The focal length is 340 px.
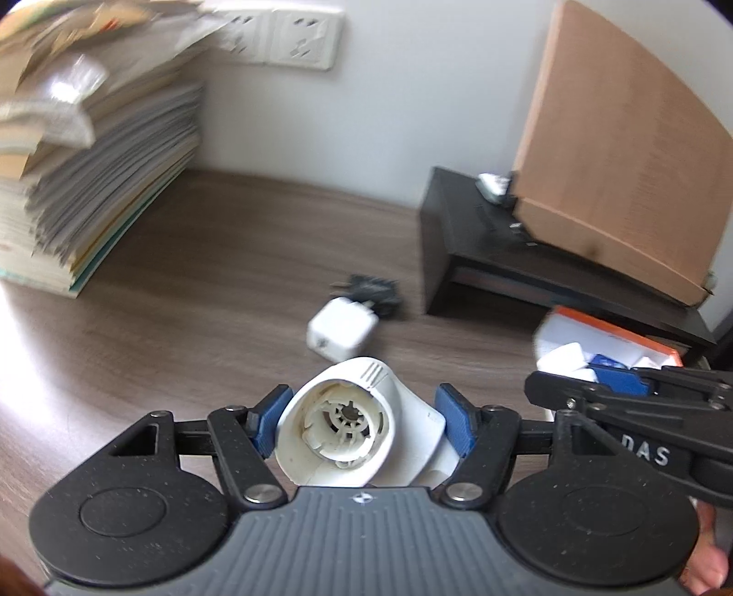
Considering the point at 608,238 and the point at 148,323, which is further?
the point at 608,238

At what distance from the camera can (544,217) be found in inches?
11.67

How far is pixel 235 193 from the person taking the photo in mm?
405

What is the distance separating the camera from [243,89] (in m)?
0.362

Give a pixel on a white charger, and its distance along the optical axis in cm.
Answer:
(341,334), 25.3 cm

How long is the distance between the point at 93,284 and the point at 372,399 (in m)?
0.314

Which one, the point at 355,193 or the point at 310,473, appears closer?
the point at 310,473

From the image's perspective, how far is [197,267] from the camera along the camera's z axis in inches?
12.00

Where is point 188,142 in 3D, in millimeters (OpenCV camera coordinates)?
(-243, -234, 381)

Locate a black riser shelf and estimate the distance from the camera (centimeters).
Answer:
(526, 261), 29.2 centimeters

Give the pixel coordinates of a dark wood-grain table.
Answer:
(183, 321)

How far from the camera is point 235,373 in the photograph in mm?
241

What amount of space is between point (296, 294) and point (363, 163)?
23.2cm

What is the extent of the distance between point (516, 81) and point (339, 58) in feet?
0.732

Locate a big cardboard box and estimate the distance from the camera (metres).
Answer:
(618, 151), 0.261 metres

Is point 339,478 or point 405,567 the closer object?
point 405,567

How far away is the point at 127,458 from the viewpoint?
6.2 centimetres

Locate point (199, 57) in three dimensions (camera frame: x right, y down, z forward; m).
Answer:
(-0.220, -0.340, 0.319)

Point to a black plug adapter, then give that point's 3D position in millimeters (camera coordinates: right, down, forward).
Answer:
(374, 288), at (8, -22, 303)

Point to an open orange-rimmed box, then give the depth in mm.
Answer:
[609, 339], 315 mm

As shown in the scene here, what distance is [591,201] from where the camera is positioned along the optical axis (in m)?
0.294

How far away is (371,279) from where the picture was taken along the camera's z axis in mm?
311

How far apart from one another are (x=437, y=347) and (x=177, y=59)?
0.449 meters
